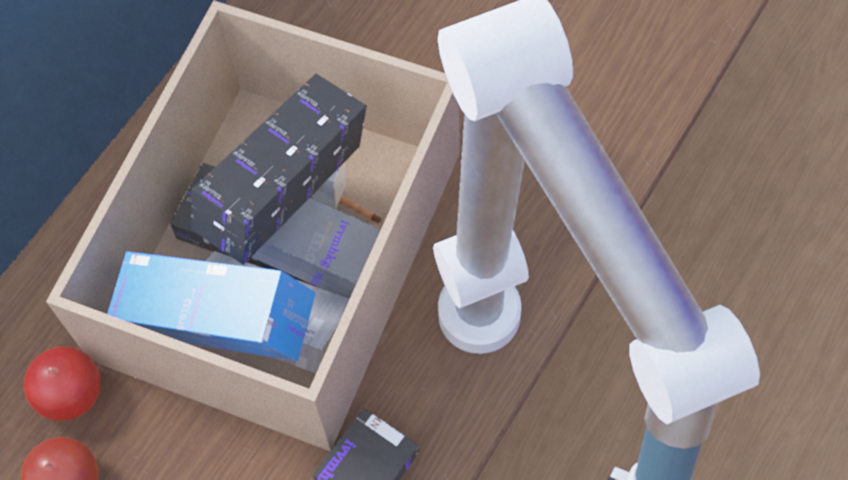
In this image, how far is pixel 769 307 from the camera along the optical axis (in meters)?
2.147

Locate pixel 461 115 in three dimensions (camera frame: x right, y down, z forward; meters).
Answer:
(0.046, -0.154, 1.609)

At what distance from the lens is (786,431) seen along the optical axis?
205.4cm

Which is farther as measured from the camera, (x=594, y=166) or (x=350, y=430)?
(x=350, y=430)

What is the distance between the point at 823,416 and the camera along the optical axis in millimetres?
2063

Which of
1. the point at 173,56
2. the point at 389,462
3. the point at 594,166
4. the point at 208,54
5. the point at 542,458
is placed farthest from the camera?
the point at 173,56

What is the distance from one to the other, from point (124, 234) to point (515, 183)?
51.7 cm

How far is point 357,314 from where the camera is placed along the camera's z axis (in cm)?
133.1

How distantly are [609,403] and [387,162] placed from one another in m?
0.705

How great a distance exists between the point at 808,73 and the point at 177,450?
143.0cm

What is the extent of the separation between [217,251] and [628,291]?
66.5 centimetres

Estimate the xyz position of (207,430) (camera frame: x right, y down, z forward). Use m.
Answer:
(-0.240, 0.211, 1.441)

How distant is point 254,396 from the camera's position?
1.344m

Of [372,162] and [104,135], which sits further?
[104,135]

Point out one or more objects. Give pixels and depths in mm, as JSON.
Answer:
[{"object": "box", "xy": [277, 168], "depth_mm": 1344}]

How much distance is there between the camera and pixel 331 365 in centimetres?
129.3

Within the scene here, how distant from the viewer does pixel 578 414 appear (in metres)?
2.076

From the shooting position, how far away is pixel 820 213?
221.9cm
